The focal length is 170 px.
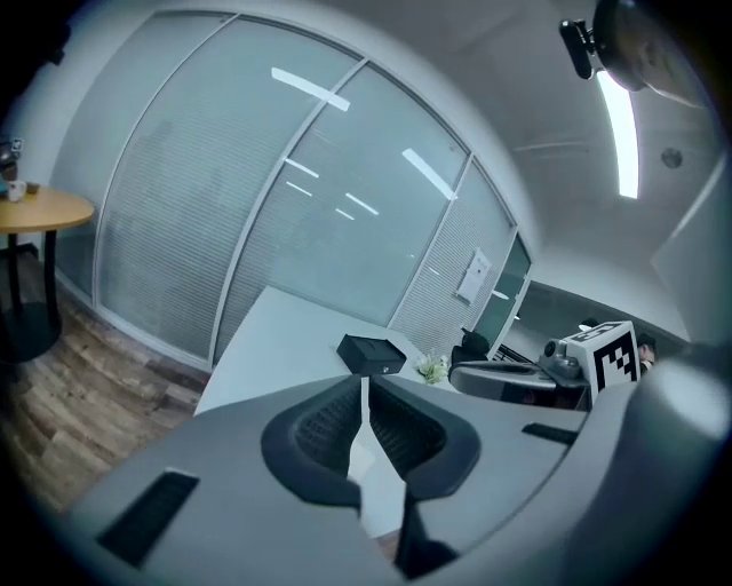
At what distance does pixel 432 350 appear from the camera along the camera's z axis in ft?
5.68

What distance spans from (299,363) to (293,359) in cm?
2.1

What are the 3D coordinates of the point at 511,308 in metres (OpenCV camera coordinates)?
(2.589, 0.308, 2.540)

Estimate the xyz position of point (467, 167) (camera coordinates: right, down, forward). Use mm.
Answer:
(949, -1161, 1286)

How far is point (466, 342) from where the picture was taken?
1221 mm

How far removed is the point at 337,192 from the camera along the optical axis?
38.50 inches

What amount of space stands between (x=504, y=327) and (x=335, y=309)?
299.9 cm

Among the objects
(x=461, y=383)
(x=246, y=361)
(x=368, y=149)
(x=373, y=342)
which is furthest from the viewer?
(x=368, y=149)

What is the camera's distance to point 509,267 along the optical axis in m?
2.15

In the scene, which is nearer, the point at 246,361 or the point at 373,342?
the point at 246,361

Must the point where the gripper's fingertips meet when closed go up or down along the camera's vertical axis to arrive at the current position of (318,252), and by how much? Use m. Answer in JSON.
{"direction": "up", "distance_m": 0.293}

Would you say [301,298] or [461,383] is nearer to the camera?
[461,383]

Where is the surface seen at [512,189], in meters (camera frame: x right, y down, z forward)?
(1.945, -1.350, 1.686)

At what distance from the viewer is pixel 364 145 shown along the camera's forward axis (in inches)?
37.07

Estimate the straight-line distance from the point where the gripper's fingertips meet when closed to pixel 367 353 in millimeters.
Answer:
510

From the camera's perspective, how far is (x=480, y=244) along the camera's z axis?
1.65 metres

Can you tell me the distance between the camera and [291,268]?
0.99 meters

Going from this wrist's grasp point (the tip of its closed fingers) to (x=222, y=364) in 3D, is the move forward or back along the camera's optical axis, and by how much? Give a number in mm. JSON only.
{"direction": "forward", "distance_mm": 201}

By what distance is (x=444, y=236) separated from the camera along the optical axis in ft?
4.61

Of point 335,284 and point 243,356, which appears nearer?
point 243,356

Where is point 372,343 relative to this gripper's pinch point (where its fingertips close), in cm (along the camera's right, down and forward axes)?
(1.8, 16.6, 58.9)

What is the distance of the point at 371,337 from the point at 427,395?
0.94 m

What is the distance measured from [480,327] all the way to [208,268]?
117.80 inches

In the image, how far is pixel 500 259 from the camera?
1907 mm

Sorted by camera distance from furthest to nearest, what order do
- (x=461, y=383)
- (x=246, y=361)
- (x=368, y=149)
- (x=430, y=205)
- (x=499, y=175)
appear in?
1. (x=499, y=175)
2. (x=430, y=205)
3. (x=368, y=149)
4. (x=246, y=361)
5. (x=461, y=383)

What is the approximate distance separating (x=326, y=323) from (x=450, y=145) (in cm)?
176.0

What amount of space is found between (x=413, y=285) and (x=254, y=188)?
4.259 ft
